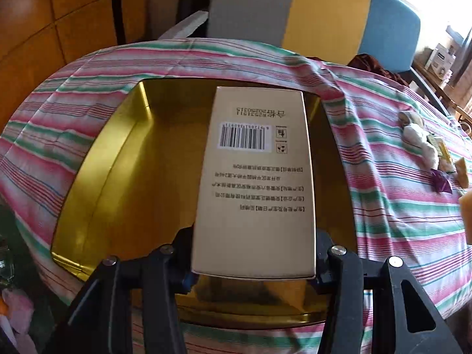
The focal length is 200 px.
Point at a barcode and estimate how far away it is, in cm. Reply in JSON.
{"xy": [236, 136], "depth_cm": 9.5}
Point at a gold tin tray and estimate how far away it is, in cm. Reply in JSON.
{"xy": [134, 191], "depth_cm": 20.5}
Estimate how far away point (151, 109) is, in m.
0.29
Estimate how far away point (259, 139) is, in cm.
9.5
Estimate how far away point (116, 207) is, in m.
0.19
